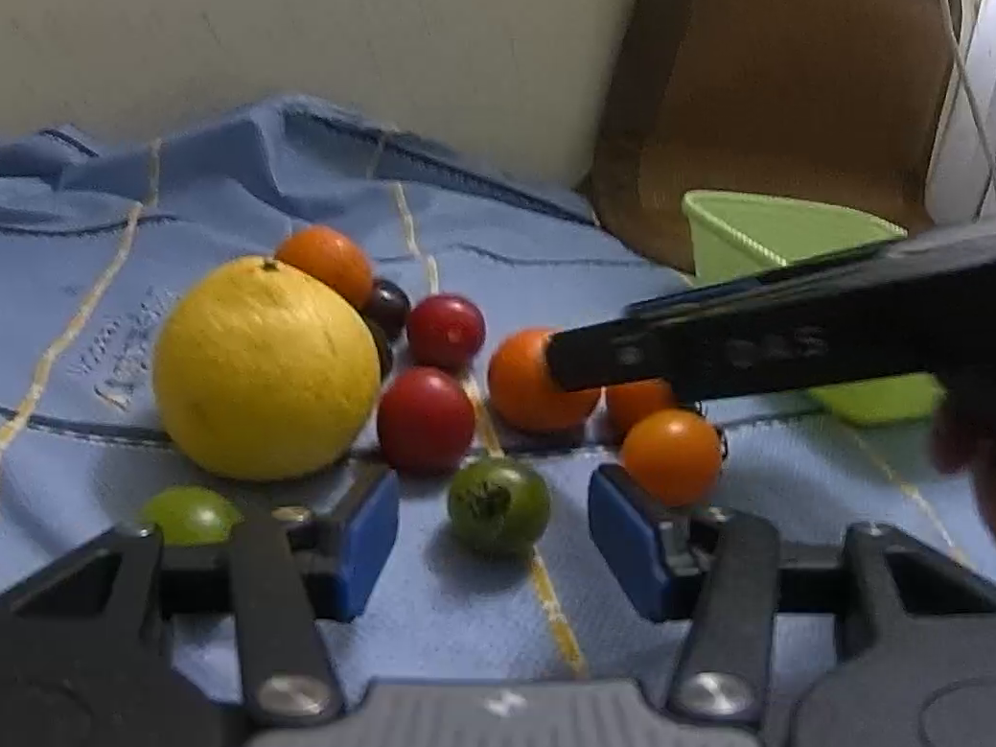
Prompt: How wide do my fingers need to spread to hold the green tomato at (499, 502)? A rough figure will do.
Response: 3 centimetres

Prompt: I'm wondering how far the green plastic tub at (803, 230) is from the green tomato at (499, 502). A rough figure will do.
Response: 32 centimetres

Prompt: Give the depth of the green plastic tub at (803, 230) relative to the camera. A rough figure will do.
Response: 42 centimetres

